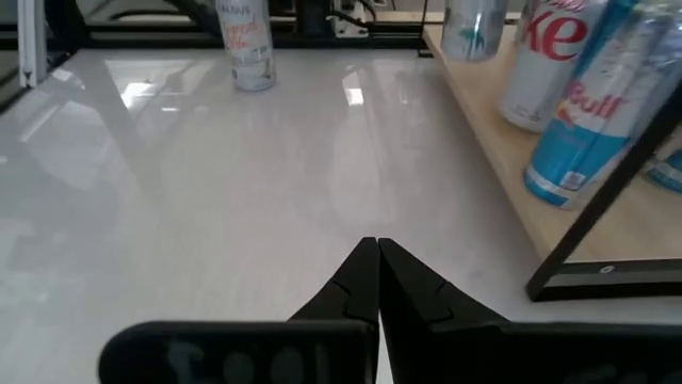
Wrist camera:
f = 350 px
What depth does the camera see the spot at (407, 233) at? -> It's roughly 28.6 centimeters from the lens.
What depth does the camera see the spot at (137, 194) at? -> It's roughly 31.0 centimeters from the lens.
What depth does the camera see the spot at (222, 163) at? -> It's roughly 34.2 centimeters from the lens.
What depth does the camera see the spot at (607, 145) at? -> It's roughly 20.1 centimeters from the lens.
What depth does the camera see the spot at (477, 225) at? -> It's roughly 29.3 centimeters from the lens.
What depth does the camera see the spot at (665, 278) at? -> It's roughly 24.7 centimeters from the lens.
